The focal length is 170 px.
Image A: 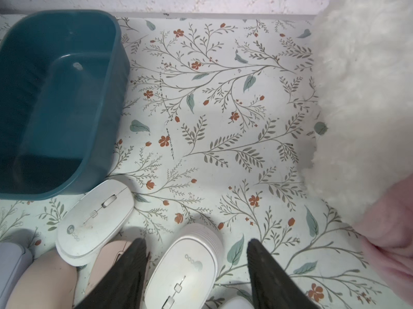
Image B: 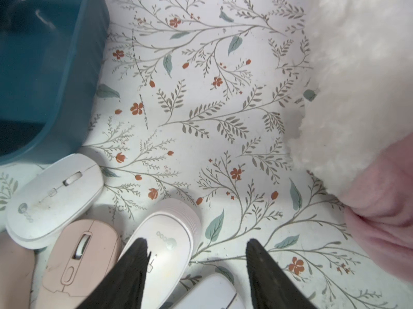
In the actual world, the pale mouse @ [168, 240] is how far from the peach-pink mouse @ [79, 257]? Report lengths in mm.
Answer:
79
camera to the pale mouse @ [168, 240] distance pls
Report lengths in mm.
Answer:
157
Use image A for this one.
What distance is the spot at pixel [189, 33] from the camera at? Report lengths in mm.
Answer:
306
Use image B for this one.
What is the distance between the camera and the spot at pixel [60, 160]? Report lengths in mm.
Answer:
174
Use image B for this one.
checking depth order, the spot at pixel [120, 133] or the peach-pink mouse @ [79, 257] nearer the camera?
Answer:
peach-pink mouse @ [79, 257]
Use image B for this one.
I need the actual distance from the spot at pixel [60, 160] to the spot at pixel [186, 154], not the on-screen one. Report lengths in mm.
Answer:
134
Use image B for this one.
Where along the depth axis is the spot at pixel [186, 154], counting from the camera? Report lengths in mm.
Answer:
206
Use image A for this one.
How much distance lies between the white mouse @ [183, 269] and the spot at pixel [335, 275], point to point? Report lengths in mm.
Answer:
169
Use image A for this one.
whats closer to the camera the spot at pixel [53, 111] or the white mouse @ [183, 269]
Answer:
white mouse @ [183, 269]
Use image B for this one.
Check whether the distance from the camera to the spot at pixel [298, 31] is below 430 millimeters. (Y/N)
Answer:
Y
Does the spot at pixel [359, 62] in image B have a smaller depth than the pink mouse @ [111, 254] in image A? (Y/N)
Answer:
Y
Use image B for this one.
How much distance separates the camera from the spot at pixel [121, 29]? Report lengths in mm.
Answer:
235
